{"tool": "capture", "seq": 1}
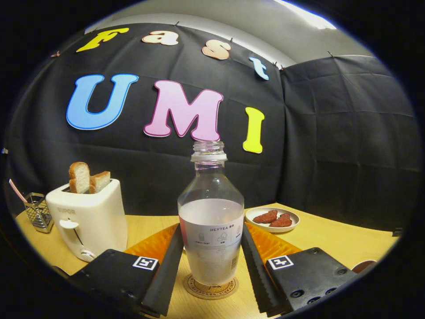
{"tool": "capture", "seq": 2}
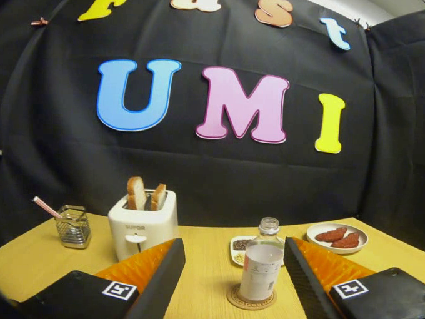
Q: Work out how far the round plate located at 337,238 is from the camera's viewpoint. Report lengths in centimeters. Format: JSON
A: {"estimate_cm": 49.3}
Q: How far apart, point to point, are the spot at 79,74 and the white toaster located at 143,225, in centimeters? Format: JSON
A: {"estimate_cm": 67.3}
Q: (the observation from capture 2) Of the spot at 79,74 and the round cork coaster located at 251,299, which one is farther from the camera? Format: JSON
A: {"estimate": "spot at 79,74"}
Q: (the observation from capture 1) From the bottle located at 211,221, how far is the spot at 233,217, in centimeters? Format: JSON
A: {"estimate_cm": 1.8}
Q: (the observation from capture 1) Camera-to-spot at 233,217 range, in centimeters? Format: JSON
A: {"estimate_cm": 10.4}
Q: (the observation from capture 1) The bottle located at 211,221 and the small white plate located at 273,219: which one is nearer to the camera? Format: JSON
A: {"estimate": "bottle"}
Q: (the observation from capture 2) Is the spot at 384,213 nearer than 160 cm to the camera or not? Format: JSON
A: {"estimate": true}
